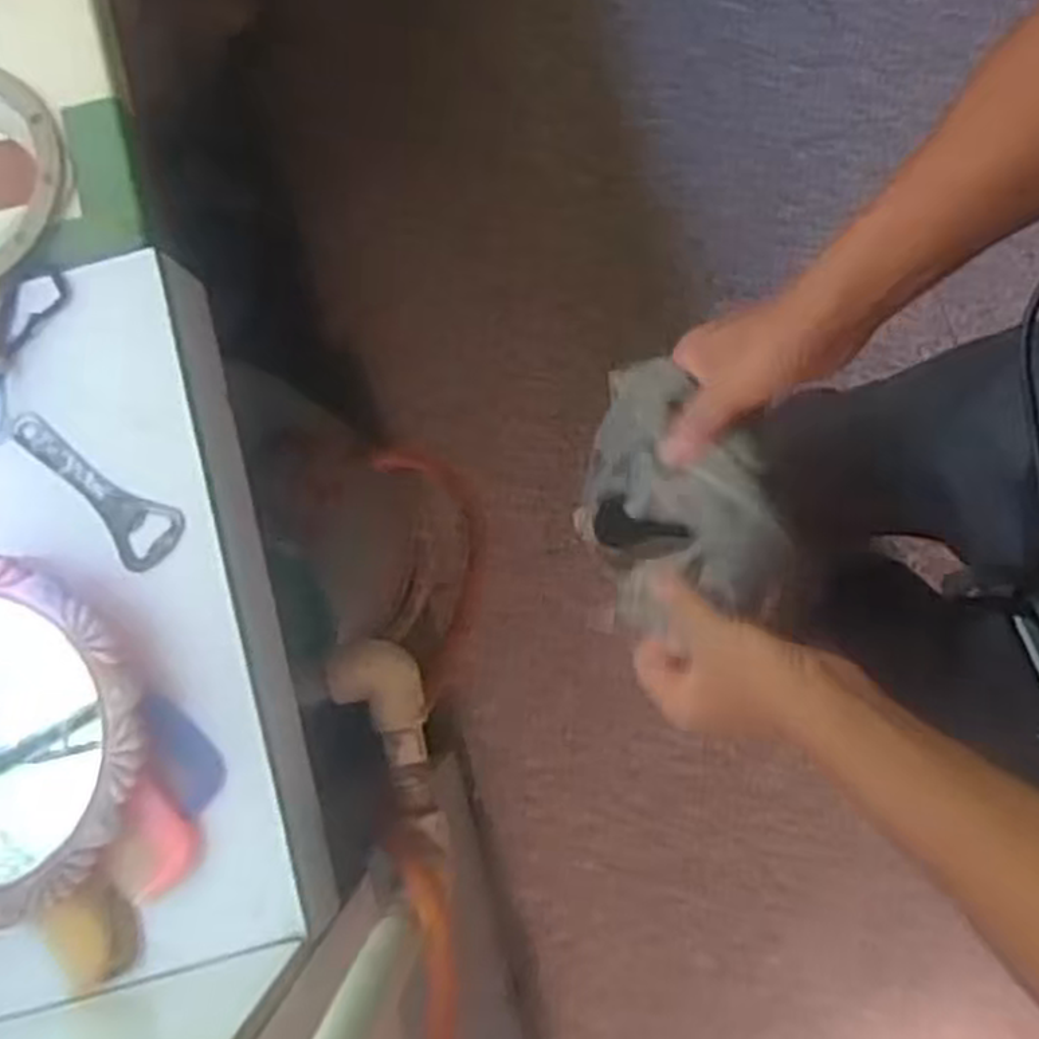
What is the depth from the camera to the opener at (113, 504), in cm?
51.6
